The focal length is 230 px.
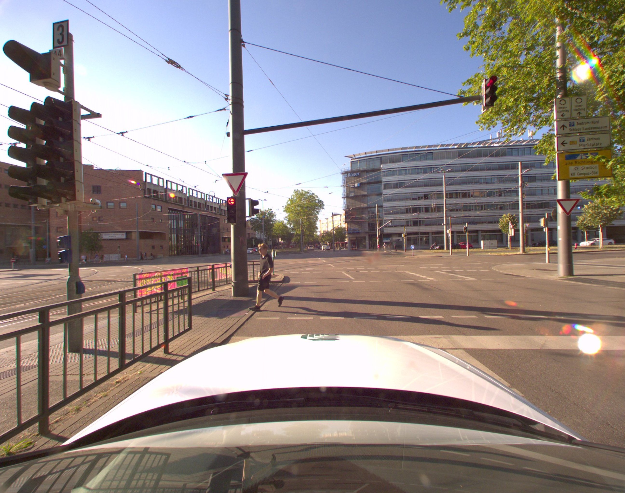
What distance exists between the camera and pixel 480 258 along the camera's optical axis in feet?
69.2

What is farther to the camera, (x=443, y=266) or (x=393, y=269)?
(x=443, y=266)

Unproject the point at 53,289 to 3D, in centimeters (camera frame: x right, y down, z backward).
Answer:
(-1200, 201, -1065)

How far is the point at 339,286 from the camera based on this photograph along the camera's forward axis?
874 cm

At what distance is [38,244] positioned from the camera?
45.7 metres

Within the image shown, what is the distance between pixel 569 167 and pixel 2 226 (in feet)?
295

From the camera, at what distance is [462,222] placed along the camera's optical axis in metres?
57.5

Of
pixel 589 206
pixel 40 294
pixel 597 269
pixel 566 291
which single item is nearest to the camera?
pixel 566 291

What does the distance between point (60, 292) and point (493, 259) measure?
28.5 m

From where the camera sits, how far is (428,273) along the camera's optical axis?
12.6 meters

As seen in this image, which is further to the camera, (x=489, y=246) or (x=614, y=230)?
(x=614, y=230)

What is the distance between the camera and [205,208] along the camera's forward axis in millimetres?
79173

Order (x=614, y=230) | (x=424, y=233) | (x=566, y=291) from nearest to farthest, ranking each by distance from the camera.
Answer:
(x=566, y=291)
(x=424, y=233)
(x=614, y=230)

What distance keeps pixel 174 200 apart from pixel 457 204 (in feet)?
245

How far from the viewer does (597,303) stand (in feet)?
19.3

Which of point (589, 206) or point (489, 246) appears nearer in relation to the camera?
point (589, 206)

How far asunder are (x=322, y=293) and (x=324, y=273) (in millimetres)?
5495

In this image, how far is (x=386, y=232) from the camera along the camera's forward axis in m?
59.9

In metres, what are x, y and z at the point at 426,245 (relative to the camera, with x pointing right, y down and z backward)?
(27.89, -0.01, -59.30)

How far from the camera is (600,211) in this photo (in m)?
26.0

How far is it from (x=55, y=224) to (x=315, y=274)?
6839cm

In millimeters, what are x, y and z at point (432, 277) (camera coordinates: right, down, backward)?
(5347, 1495, -10780)

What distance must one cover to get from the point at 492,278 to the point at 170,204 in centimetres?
7068
